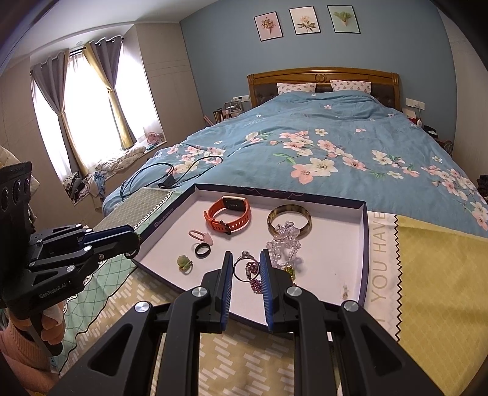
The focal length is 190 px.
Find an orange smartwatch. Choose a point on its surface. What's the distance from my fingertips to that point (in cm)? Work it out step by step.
Where the fingertips would meet: at (246, 262), depth ~ 12.9 cm
Orange smartwatch: at (238, 204), depth ~ 29.2 cm
Ahead = object depth - fingertip depth = 29.2 - 12.9 = 16.3 cm
Right of the fingertips ~ -1.2 cm
Down from the fingertips ~ -4.7 cm
Straight-line distance = sqrt(ahead**2 + right**2 + down**2) = sqrt(16.3**2 + (-1.2)**2 + (-4.7)**2) = 17.0 cm
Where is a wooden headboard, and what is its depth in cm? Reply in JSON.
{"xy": [263, 88], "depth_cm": 191.1}
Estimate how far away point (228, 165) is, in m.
0.581
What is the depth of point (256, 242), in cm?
24.4
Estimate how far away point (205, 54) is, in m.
1.956
